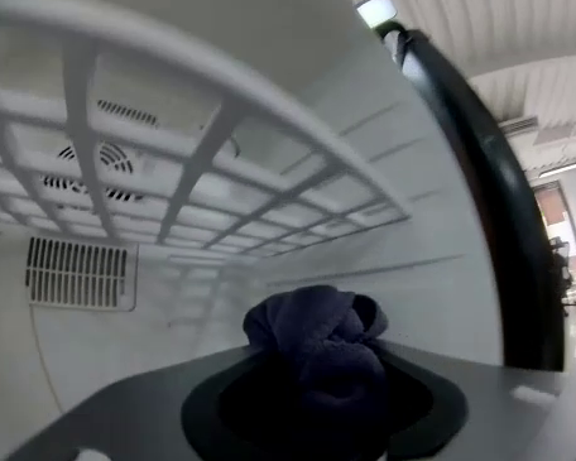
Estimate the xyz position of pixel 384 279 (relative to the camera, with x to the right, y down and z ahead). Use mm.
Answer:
(57, 29, 103)

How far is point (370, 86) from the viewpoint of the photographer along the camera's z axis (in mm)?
136

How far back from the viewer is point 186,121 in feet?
0.631

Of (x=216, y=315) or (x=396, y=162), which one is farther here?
(x=216, y=315)

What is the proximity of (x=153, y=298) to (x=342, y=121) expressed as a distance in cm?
21.1

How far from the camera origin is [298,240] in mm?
134

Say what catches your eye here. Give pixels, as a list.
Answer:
- cloth (316, 329)

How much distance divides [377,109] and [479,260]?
5.07 inches

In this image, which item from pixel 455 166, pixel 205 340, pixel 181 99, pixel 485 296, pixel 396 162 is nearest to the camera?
pixel 485 296

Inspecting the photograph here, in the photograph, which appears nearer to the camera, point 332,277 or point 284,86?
point 332,277

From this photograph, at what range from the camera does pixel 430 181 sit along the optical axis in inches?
3.72

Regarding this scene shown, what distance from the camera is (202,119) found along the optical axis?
207 mm

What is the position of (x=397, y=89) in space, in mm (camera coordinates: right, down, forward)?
(80, -113, 119)

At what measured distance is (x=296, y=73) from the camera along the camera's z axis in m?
0.182

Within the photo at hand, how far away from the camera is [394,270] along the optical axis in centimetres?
10.0

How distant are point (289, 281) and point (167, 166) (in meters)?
0.156

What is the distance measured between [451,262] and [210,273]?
183 millimetres

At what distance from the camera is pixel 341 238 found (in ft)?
0.424
